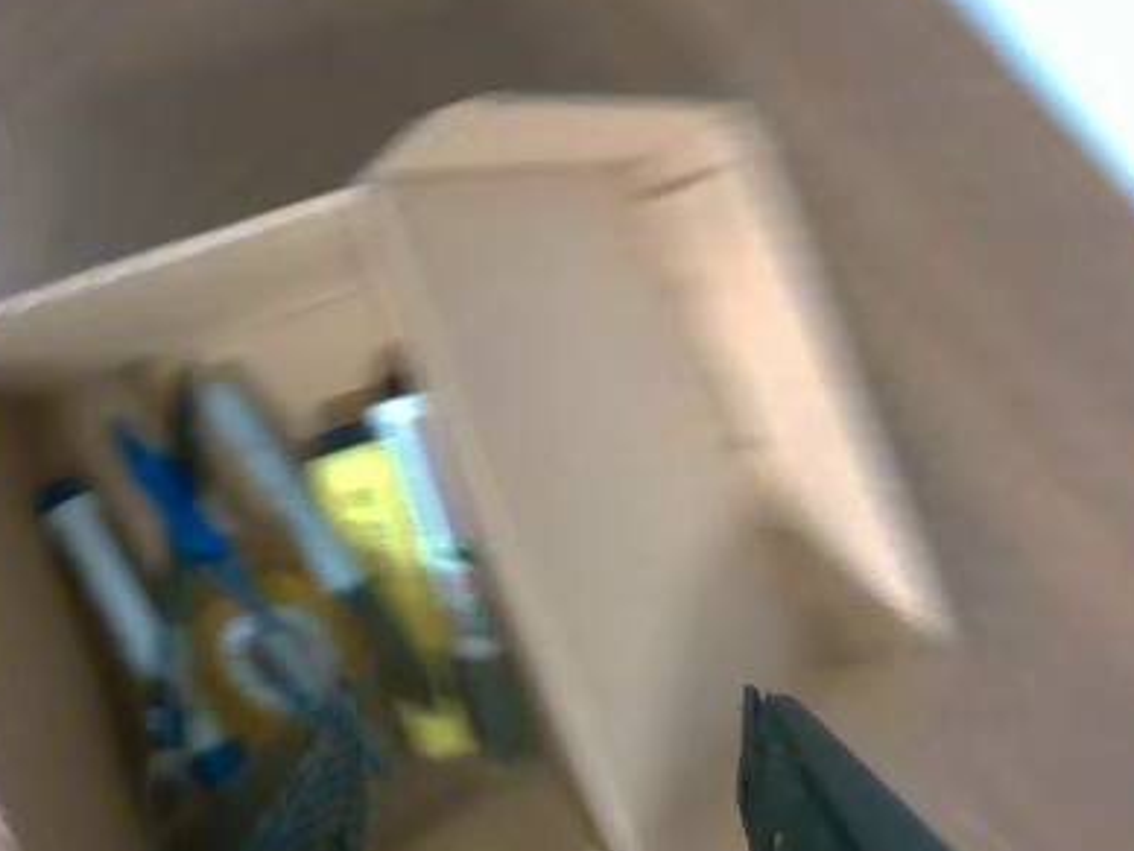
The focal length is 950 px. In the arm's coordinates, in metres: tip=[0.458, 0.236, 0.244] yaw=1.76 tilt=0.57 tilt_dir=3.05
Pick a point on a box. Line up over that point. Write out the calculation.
Box: at (556, 247)
Going straight down, the gripper lands at: (439, 570)
Error right in the image ≈ 0.033 m
Error up in the image ≈ 0.107 m
Image right, in the arm's axes = (cos(yaw), sin(yaw)) = (cos(1.76), sin(1.76)) = (-0.188, 0.982)
Image up, in the arm's axes = (-sin(yaw), cos(yaw)) = (-0.982, -0.188)
Move = error right × image right + error up × image up = 0.033 × (-0.188, 0.982) + 0.107 × (-0.982, -0.188) = (-0.111, 0.012) m
Target = tip + move = (0.458, 0.236) + (-0.111, 0.012) = (0.347, 0.248) m
Length of the move = √((-0.111)² + 0.012²) = 0.112 m
Lined up already (within 0.02 m)? 0.112 ≥ 0.02, so no
